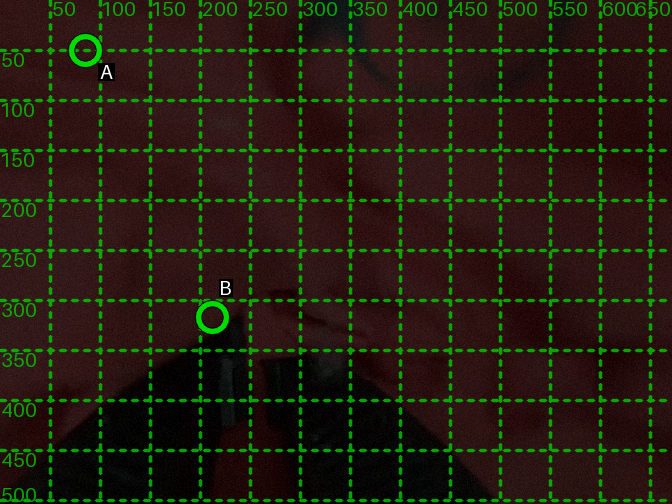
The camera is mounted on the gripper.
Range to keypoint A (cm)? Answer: That's 11.1 cm.
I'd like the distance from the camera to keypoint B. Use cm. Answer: Somewhere near 11.6 cm.
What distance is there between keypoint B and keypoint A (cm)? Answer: About 5.3 cm apart.
